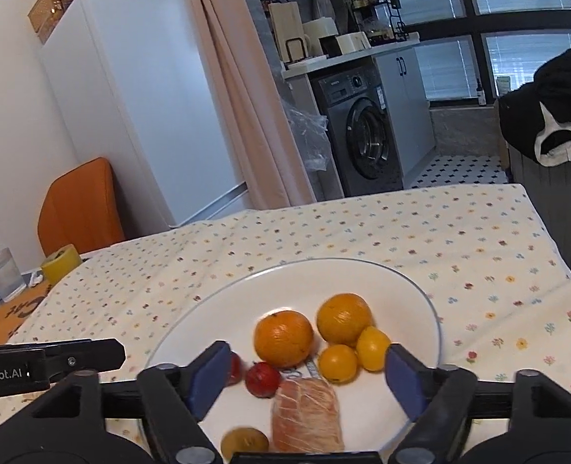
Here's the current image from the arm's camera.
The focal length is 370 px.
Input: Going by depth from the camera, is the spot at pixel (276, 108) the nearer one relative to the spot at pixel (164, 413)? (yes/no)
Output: no
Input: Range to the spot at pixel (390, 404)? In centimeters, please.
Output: 18.8
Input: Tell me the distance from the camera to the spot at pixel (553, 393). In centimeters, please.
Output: 6.4
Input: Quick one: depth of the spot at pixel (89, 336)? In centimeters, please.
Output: 38.9
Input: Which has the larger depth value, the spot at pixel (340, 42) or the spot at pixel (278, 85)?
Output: spot at pixel (340, 42)
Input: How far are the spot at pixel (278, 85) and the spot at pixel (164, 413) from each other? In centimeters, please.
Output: 146.3
